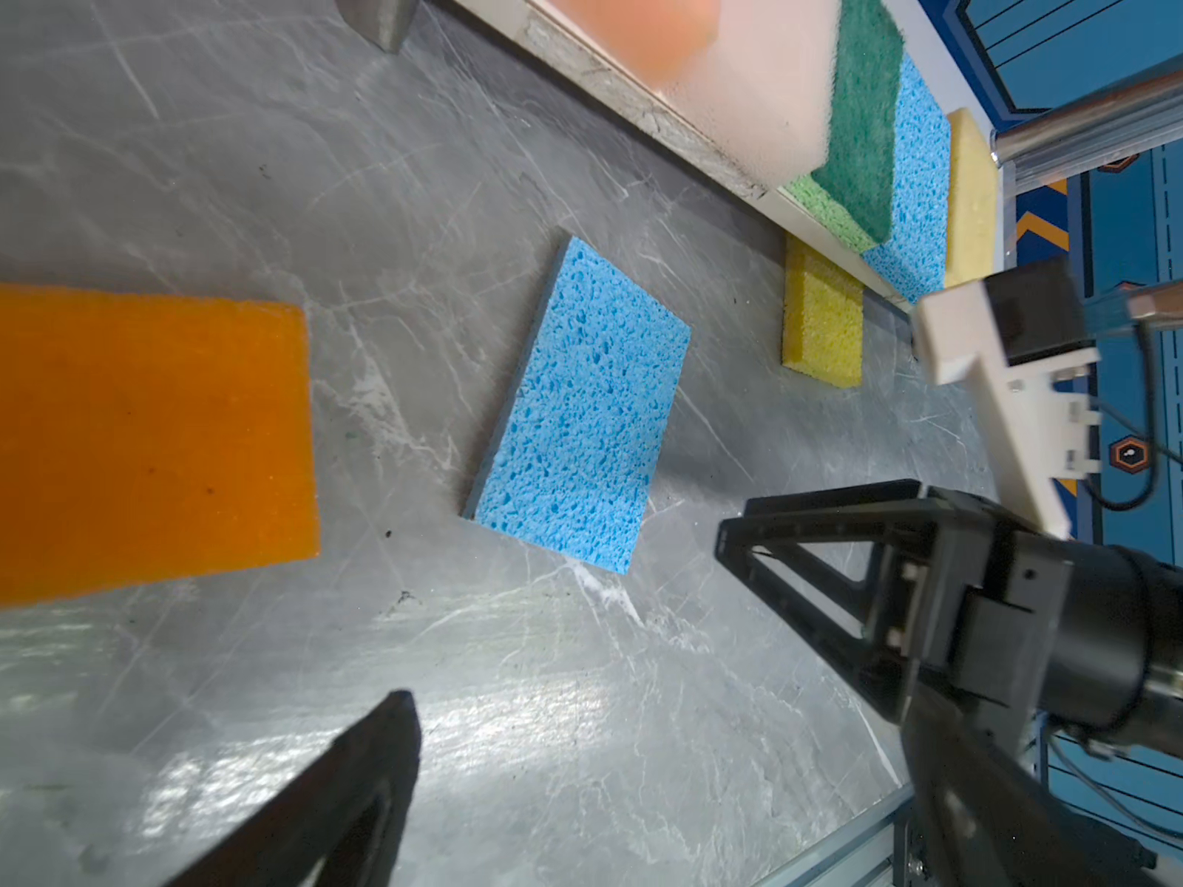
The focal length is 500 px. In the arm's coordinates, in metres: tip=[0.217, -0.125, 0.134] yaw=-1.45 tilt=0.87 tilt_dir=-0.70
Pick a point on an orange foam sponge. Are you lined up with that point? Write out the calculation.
Orange foam sponge: at (142, 441)
Where the gripper would land if it went straight down: (441, 604)
Error right in the image ≈ -0.080 m
Error up in the image ≈ 0.053 m
Image right, in the arm's axes = (cos(yaw), sin(yaw)) = (cos(-1.45), sin(-1.45)) = (0.121, -0.993)
Image up, in the arm's axes = (-sin(yaw), cos(yaw)) = (0.993, 0.121)
Move = error right × image right + error up × image up = -0.080 × (0.121, -0.993) + 0.053 × (0.993, 0.121) = (0.043, 0.086) m
Goal = tip + move = (0.217, -0.125) + (0.043, 0.086) = (0.260, -0.039) m
Distance to move = √(0.043² + 0.086²) = 0.096 m
Lined up (within 0.02 m)? 0.096 ≥ 0.02, so no
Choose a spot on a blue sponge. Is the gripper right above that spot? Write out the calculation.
Blue sponge: at (571, 463)
Where the gripper would land if it went straight down: (441, 604)
Error right in the image ≈ 0.045 m
Error up in the image ≈ 0.050 m
Image right, in the arm's axes = (cos(yaw), sin(yaw)) = (cos(-1.45), sin(-1.45)) = (0.121, -0.993)
Image up, in the arm's axes = (-sin(yaw), cos(yaw)) = (0.993, 0.121)
Move = error right × image right + error up × image up = 0.045 × (0.121, -0.993) + 0.050 × (0.993, 0.121) = (0.055, -0.039) m
Goal = tip + move = (0.217, -0.125) + (0.055, -0.039) = (0.272, -0.164) m
Distance to move = √(0.055² + (-0.039)²) = 0.067 m
Lined up (within 0.02 m)? 0.067 ≥ 0.02, so no
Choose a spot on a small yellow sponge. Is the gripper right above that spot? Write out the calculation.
Small yellow sponge: at (822, 340)
Where the gripper would land if it went straight down: (441, 604)
Error right in the image ≈ 0.232 m
Error up in the image ≈ 0.131 m
Image right, in the arm's axes = (cos(yaw), sin(yaw)) = (cos(-1.45), sin(-1.45)) = (0.121, -0.993)
Image up, in the arm's axes = (-sin(yaw), cos(yaw)) = (0.993, 0.121)
Move = error right × image right + error up × image up = 0.232 × (0.121, -0.993) + 0.131 × (0.993, 0.121) = (0.158, -0.215) m
Goal = tip + move = (0.217, -0.125) + (0.158, -0.215) = (0.375, -0.340) m
Distance to move = √(0.158² + (-0.215)²) = 0.267 m
Lined up (within 0.02 m)? 0.267 ≥ 0.02, so no
